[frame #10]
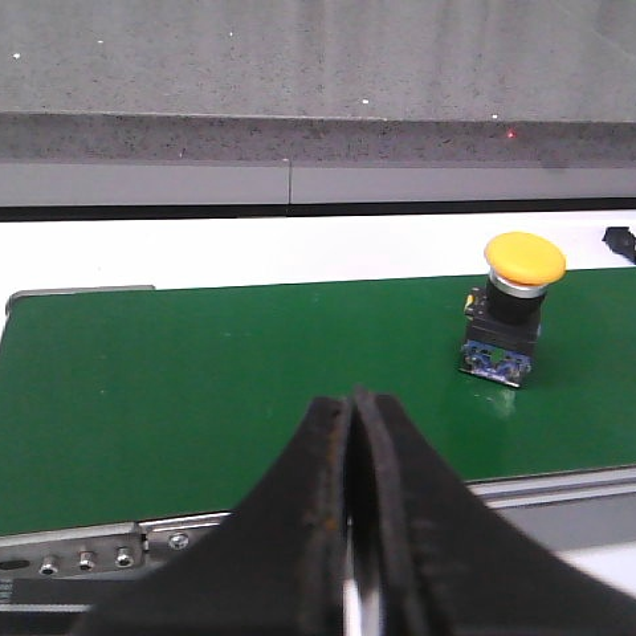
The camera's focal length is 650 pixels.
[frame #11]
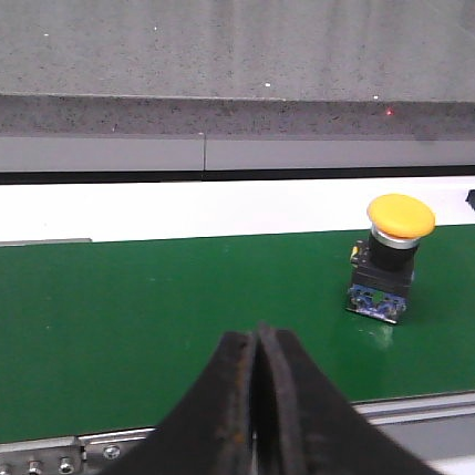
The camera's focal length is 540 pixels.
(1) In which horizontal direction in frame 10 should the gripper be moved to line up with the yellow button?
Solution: right
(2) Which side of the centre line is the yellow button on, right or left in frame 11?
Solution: right
